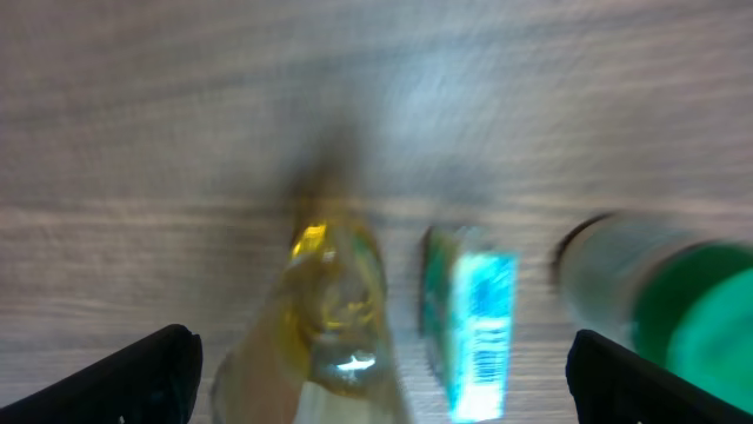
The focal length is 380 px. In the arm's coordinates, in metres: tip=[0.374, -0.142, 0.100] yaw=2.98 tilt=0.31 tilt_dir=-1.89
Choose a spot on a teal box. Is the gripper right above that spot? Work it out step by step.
Teal box: at (475, 317)
Going straight down, the gripper lands at: (365, 251)
Gap right in the picture ≈ 0.043 m
Gap up in the picture ≈ -0.016 m
Picture right, in the arm's axes = (cos(yaw), sin(yaw)) = (cos(2.98), sin(2.98)) = (-0.987, 0.161)
Picture up, in the arm's axes = (-sin(yaw), cos(yaw)) = (-0.161, -0.987)
Move = gap right × picture right + gap up × picture up = 0.043 × (-0.987, 0.161) + (-0.016) × (-0.161, -0.987) = (-0.040, 0.023) m
Target = tip + move = (0.374, -0.142) + (-0.040, 0.023) = (0.334, -0.119) m
Length of the move = √((-0.040)² + 0.023²) = 0.046 m
Lined up (within 0.02 m)? 0.046 ≥ 0.02, so no
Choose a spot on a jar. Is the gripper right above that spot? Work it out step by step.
Jar: at (681, 312)
Going straight down, the gripper lands at: (365, 251)
Gap right in the picture ≈ 0.105 m
Gap up in the picture ≈ -0.004 m
Picture right, in the arm's axes = (cos(yaw), sin(yaw)) = (cos(2.98), sin(2.98)) = (-0.987, 0.161)
Picture up, in the arm's axes = (-sin(yaw), cos(yaw)) = (-0.161, -0.987)
Move = gap right × picture right + gap up × picture up = 0.105 × (-0.987, 0.161) + (-0.004) × (-0.161, -0.987) = (-0.103, 0.021) m
Target = tip + move = (0.374, -0.142) + (-0.103, 0.021) = (0.271, -0.121) m
Length of the move = √((-0.103)² + 0.021²) = 0.105 m
Lined up (within 0.02 m)? 0.105 ≥ 0.02, so no
